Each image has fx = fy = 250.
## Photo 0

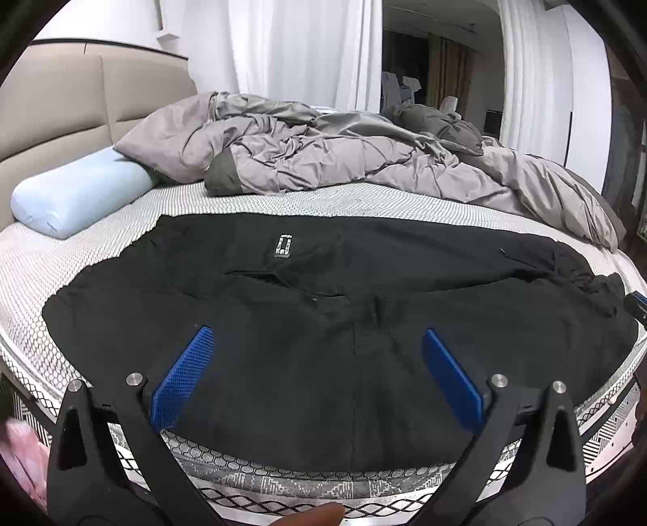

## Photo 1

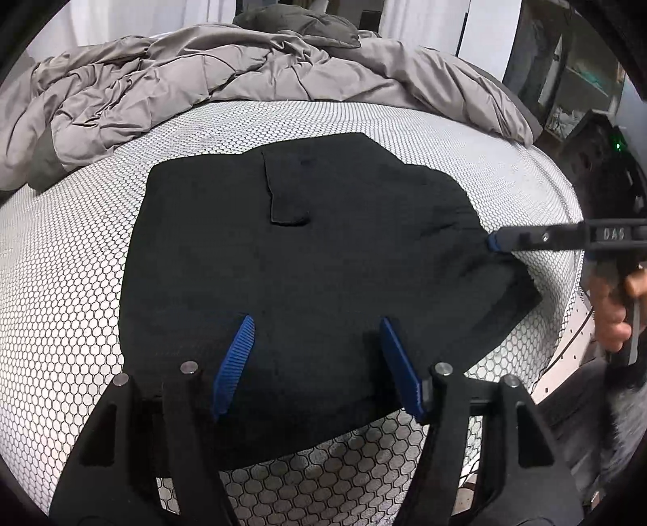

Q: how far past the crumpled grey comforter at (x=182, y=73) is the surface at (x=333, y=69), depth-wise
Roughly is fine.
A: It's 0.13 meters deeper.
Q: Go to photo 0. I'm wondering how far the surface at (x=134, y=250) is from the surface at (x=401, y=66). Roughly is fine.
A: About 4.62 meters, straight-line.
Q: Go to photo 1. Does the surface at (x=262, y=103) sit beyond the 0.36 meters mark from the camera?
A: yes
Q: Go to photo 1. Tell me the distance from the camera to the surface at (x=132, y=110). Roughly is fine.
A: The surface at (x=132, y=110) sits about 0.40 meters away.
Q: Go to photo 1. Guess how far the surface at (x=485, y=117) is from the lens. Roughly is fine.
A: That's 0.59 meters.
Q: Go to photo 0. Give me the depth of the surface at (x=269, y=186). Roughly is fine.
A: The camera is 0.65 meters from the surface at (x=269, y=186).
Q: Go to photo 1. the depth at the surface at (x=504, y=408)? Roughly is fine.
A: It's about 0.05 meters away.
